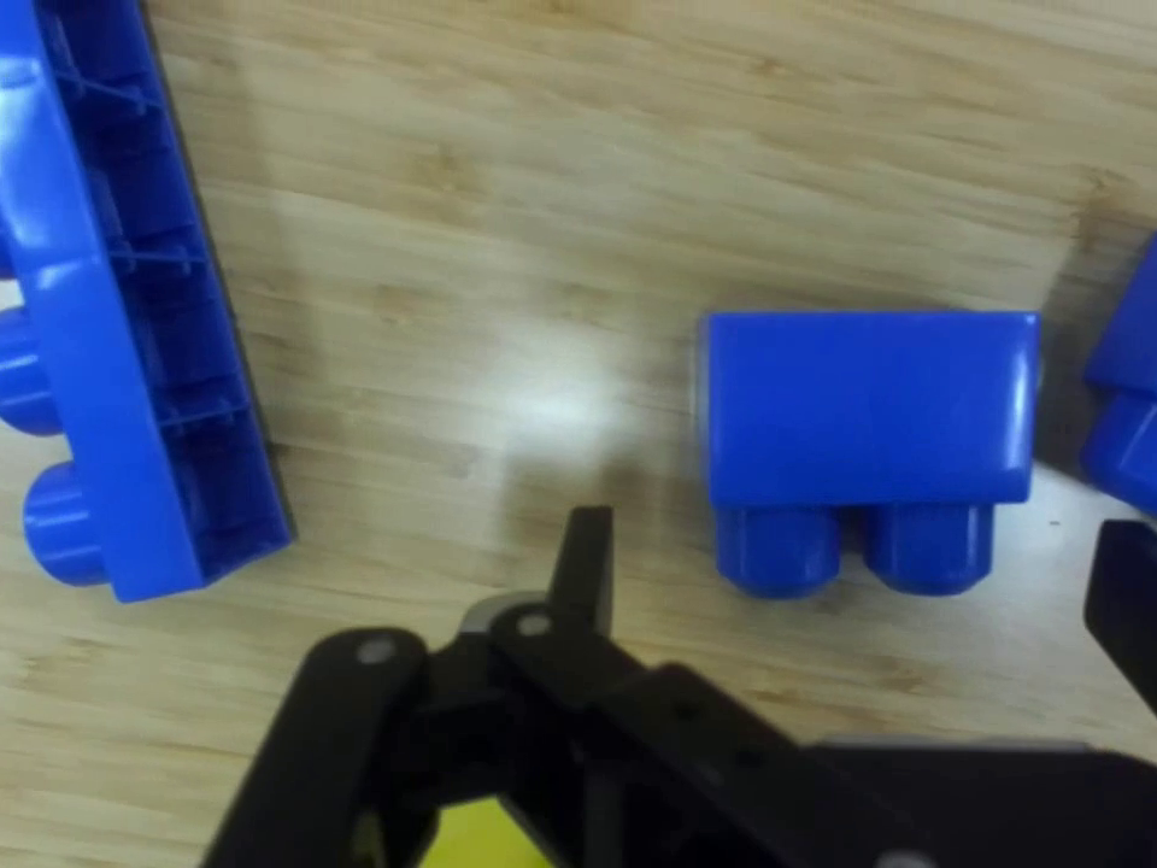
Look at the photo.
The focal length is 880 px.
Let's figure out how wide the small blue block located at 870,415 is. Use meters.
0.060 meters.
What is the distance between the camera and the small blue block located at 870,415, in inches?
6.4 inches.
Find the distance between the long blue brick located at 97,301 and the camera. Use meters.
0.162 meters.
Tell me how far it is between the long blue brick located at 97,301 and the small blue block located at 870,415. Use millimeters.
143 millimeters.
